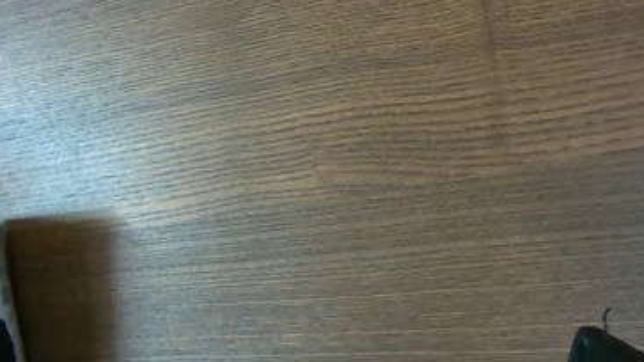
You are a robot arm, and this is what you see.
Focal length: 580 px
lens-to-pixel column 125, row 208 distance (centimetres) ... 25.9
pixel column 458, row 77 depth (centimetres) ... 22.9
distance between pixel column 458, row 77 and pixel column 125, row 208 (centimetres) ... 15.6
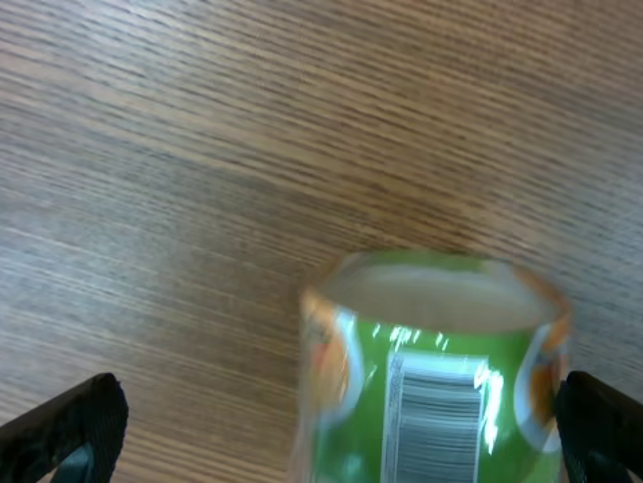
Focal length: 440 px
lens-to-pixel column 235, row 266 distance (centimetres) ... 16.1
pixel column 394, row 171 depth (centimetres) ... 14.3
distance between pixel column 627, row 227 and pixel column 394, row 171 (centimetres) ... 8.2
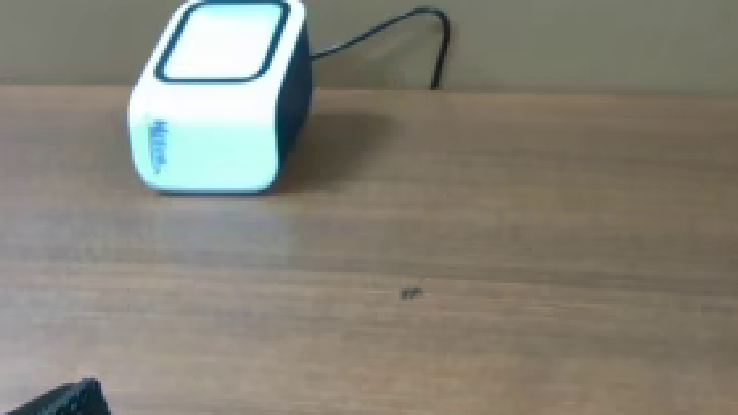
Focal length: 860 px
lens-to-pixel column 445, row 181 distance (centimetres) ... 52.3
pixel column 268, row 405 depth (centimetres) ... 37.8
distance between pixel column 678, row 157 and pixel column 268, row 405 (centimetres) ... 28.9
